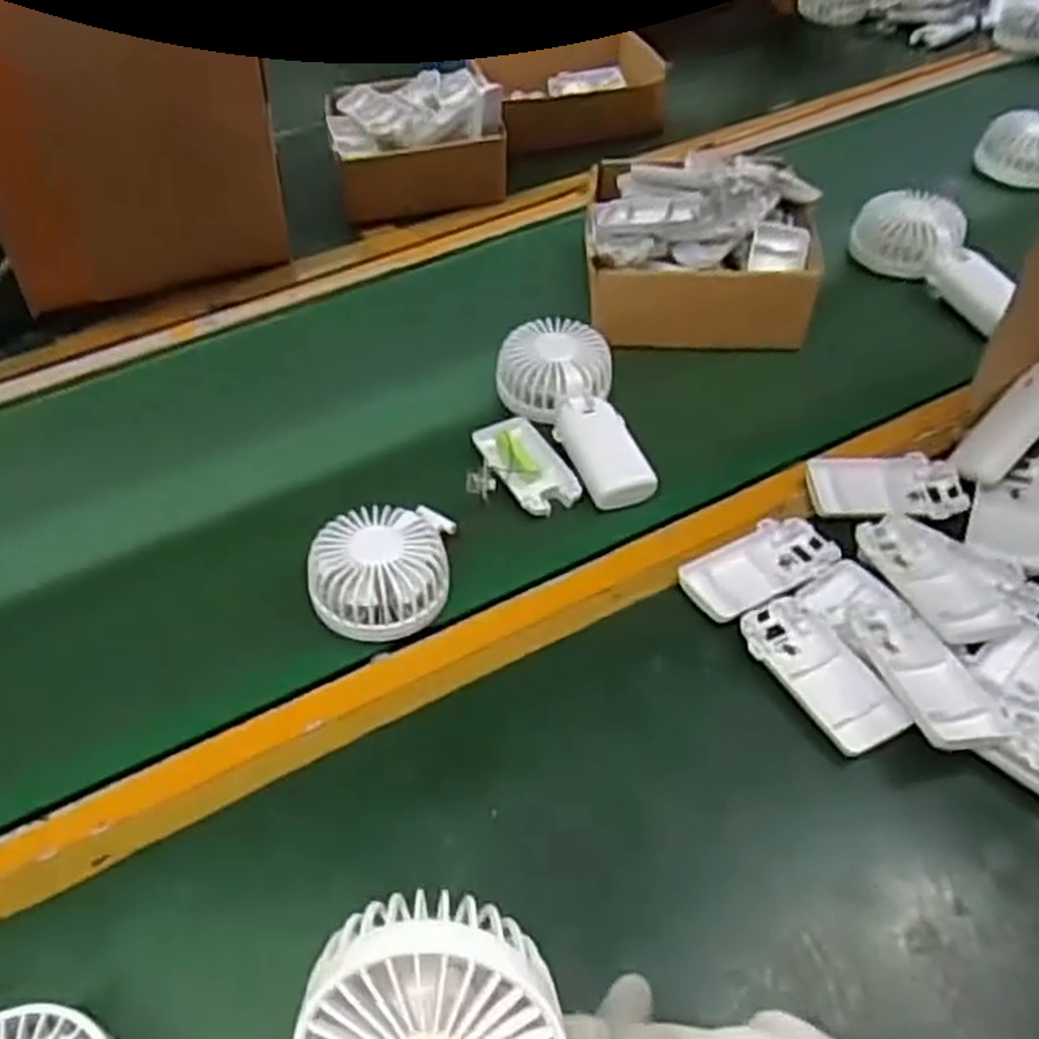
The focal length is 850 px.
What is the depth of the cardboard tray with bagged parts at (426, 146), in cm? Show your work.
Edges: (334, 158), (504, 125)
Actual size ≈ 19.3 cm
Size in the image = sqrt((504 - 334)^2 + (158 - 125)^2) = 173 px
Depth = focal length * actual size / size in the image = 850 * 19.3 / 173 = 94.8 cm
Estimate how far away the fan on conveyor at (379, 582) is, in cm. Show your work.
Edges: (306, 574), (450, 574)
Actual size ≈ 9.1 cm
Size in the image = 450 - 306 = 144 px
Depth = focal length * actual size / size in the image = 850 * 9.1 / 144 = 53.7 cm
